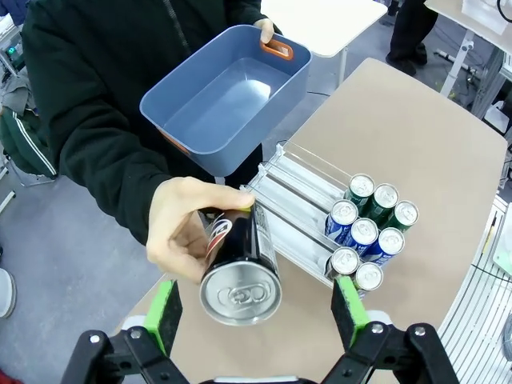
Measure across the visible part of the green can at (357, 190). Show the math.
Actual size ≈ 4.8 cm
Endpoints: (348, 185), (369, 197)
Size in the image = √((369 − 348)² + (197 − 185)²) = 24 px
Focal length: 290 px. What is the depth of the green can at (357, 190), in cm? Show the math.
Distance from the camera = focal length × actual size / size in the image = 290 × 4.8 / 24 = 58.0 cm
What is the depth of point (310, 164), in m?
0.736
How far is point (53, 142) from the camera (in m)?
0.399
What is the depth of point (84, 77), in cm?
41.8
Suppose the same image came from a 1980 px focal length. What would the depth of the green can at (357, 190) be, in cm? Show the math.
Distance from the camera = focal length × actual size / size in the image = 1980 × 4.8 / 24 = 396.0 cm
